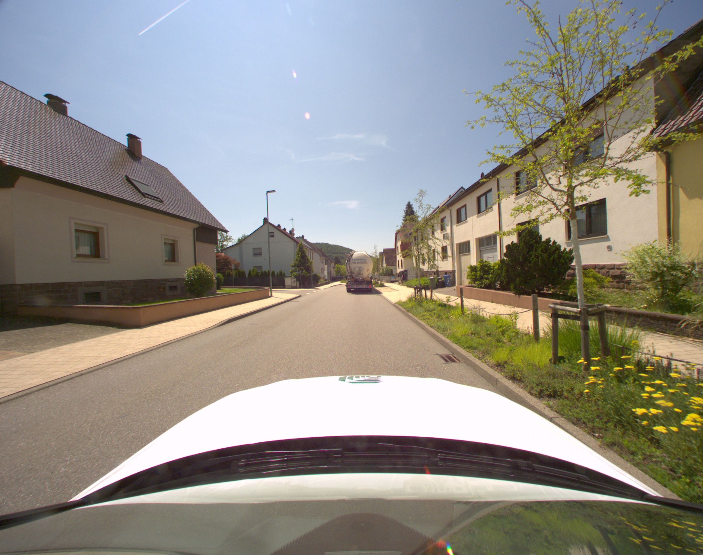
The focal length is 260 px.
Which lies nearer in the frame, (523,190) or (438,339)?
(523,190)

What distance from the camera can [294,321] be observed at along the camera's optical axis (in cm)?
948

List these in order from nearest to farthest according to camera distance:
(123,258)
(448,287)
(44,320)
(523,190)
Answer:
(523,190)
(44,320)
(123,258)
(448,287)

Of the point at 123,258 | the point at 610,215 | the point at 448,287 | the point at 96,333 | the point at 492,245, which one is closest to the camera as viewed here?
the point at 96,333

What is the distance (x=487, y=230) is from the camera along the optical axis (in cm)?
1749

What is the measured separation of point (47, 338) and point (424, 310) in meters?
10.6

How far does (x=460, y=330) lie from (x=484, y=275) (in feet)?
29.8

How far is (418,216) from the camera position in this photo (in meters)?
12.7

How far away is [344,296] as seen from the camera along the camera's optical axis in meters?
20.8

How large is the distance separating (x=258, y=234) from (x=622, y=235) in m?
42.4

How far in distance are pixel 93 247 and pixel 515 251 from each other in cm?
1679

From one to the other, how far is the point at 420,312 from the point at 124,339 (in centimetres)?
874

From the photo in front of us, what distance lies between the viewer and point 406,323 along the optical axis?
8.58 metres

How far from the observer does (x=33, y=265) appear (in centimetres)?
857

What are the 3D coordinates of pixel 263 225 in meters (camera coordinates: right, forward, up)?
(-14.95, 42.47, 8.07)

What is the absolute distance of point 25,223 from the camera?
842cm

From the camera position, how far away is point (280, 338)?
6.80 metres

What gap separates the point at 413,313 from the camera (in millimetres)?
9559

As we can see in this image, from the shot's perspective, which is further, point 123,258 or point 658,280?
point 123,258

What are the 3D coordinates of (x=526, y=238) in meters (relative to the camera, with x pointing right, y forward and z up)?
(6.31, 9.75, 1.37)

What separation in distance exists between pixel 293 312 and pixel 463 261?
1609 cm

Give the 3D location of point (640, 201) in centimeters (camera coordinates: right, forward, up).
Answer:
(876, 811, 227)
